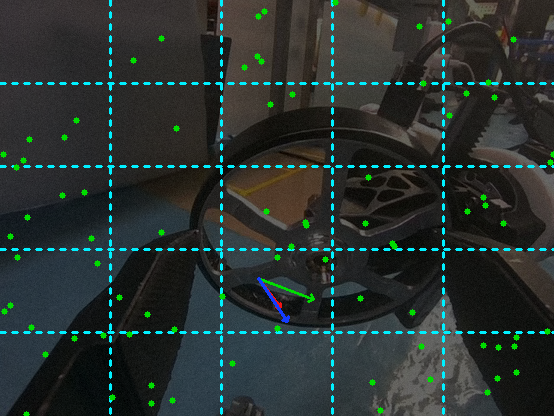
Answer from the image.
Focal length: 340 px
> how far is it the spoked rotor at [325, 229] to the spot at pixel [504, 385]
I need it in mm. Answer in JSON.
{"value_mm": 58}
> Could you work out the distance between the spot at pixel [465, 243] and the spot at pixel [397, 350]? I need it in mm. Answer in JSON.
{"value_mm": 237}
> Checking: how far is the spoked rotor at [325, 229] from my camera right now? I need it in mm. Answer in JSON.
{"value_mm": 108}
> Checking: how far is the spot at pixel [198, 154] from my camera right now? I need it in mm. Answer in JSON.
{"value_mm": 739}
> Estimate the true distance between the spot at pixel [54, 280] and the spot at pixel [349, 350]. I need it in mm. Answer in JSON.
{"value_mm": 306}
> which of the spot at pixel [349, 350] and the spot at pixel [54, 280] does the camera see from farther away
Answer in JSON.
{"value": "spot at pixel [54, 280]"}
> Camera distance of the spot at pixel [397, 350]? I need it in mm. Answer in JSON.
{"value_mm": 288}
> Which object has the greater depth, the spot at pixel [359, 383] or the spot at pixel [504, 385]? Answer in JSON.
{"value": "spot at pixel [359, 383]"}
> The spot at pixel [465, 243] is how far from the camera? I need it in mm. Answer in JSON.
{"value_mm": 85}
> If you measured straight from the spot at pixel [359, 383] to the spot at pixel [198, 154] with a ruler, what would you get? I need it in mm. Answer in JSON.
{"value_mm": 594}
